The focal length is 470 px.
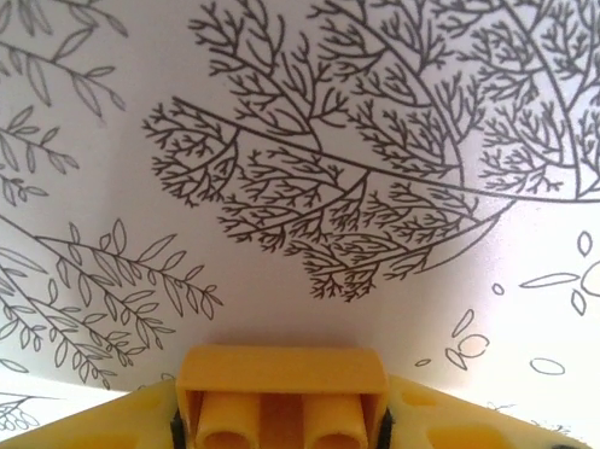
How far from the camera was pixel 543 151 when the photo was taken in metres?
0.070

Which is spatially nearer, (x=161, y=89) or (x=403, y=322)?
(x=161, y=89)

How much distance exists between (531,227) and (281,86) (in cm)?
4.6

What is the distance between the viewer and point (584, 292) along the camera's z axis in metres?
0.085

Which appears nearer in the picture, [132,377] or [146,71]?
[146,71]

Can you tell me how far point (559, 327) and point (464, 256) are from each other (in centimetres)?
2.6

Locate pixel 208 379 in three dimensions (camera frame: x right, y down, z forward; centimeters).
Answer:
(-1.5, 2.5, 7.5)

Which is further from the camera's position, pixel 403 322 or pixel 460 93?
pixel 403 322

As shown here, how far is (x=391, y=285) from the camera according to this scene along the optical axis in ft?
0.271

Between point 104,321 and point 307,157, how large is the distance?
50 mm

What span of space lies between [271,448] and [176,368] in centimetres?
2.5

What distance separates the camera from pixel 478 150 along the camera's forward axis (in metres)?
0.070

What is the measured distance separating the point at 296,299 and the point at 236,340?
15mm

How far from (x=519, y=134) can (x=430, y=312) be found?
3.4 cm

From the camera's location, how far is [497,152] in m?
0.070

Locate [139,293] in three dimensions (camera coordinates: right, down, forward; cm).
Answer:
(-2.9, 1.2, 8.3)

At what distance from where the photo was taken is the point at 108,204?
0.073 metres

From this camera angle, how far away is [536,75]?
0.064m

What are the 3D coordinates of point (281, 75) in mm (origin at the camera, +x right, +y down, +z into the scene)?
(-3, -20, 63)

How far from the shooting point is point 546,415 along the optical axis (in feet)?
0.335

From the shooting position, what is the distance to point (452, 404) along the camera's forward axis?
3.04 inches
